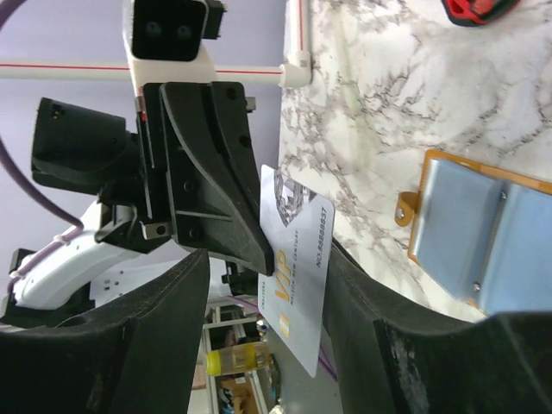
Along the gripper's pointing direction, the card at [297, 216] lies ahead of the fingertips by 0.5 cm.
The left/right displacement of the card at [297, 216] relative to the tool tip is 1.4 cm right.
